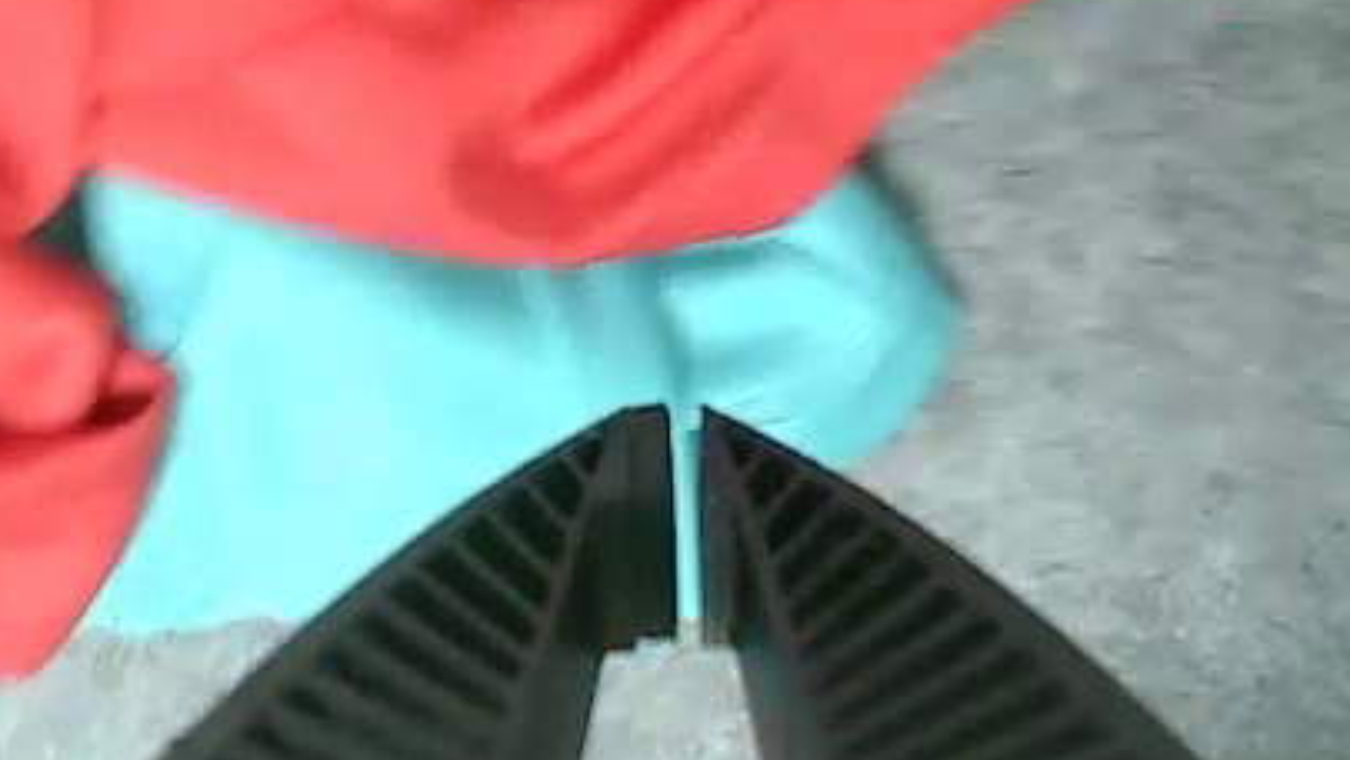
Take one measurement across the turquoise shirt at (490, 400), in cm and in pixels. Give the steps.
True span ≈ 11.3 cm
Endpoints: (177, 407), (930, 391)
Span in pixels = √((930 − 177)² + (407 − 391)²) = 753 px
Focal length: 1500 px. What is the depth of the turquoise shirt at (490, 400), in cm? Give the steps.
Distance = focal length × true span / span in pixels = 1500 × 11.3 / 753 = 22.5 cm
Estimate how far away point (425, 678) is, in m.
0.097
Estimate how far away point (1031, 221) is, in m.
0.238
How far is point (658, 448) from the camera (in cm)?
12.7
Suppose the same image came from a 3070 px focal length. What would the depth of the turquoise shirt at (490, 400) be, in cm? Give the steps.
Distance = focal length × true span / span in pixels = 3070 × 11.3 / 753 = 46.1 cm
